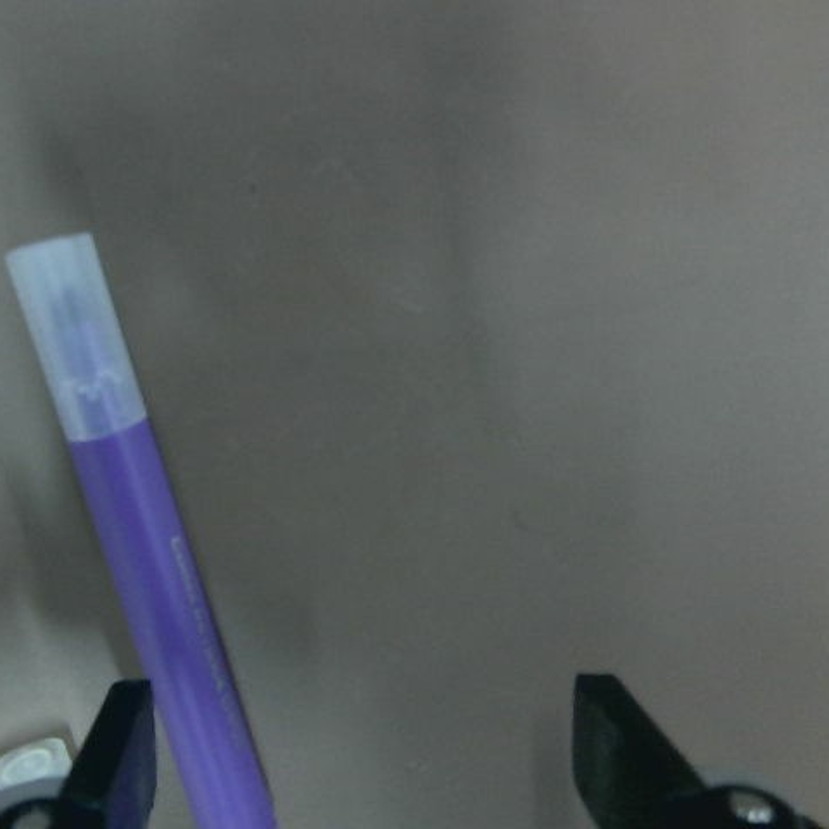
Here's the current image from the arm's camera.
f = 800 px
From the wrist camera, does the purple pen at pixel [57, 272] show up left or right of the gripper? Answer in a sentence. For alignment with the purple pen at pixel [57, 272], the direction of travel is left.
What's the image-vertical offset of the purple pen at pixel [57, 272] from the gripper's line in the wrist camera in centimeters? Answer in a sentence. Seen from the wrist camera, the purple pen at pixel [57, 272] sits off the gripper axis vertically, at 8.5 cm up.
